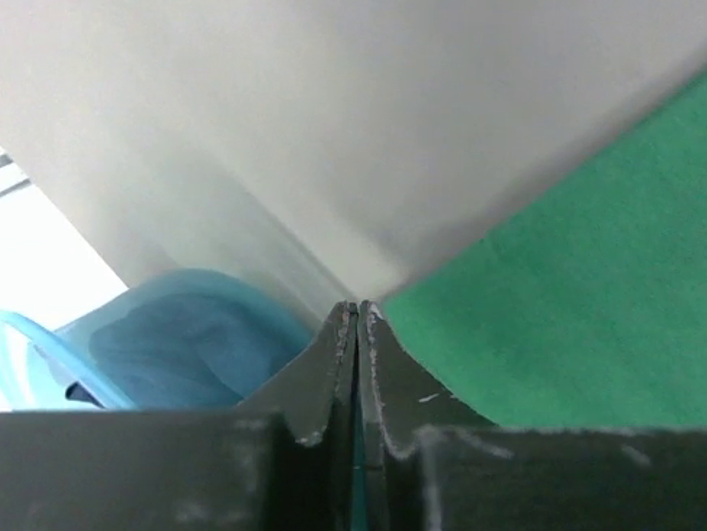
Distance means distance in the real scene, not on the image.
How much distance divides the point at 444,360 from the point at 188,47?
0.398ft

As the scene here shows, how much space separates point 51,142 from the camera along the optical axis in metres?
0.275

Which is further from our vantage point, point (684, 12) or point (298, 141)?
point (298, 141)

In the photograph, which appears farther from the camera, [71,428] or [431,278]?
[431,278]

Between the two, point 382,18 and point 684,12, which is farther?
point 382,18

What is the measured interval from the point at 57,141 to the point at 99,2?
0.352 feet

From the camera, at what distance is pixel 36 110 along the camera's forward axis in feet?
0.867

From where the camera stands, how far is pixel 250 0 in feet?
0.454

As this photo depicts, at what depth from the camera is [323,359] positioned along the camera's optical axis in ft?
0.337

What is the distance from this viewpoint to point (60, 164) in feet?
0.925

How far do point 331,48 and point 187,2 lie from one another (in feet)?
0.171

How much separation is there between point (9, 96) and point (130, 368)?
0.157 metres

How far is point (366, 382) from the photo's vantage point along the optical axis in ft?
0.304

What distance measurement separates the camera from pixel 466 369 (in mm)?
168

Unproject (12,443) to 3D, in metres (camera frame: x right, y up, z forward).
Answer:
(-0.021, -0.011, 0.034)

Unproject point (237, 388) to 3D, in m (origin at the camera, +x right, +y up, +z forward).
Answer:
(-0.047, -0.050, 0.233)

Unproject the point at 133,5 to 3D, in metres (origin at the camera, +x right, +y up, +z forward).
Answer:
(-0.068, 0.081, 0.171)

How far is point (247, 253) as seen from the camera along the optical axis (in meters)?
0.211

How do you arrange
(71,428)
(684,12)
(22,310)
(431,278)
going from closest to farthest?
(71,428), (684,12), (431,278), (22,310)

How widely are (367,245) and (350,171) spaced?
24 mm

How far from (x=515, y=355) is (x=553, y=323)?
0.018m

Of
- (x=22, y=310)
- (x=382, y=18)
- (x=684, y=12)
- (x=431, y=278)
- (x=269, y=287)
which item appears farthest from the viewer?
(x=22, y=310)

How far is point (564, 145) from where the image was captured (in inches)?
4.32
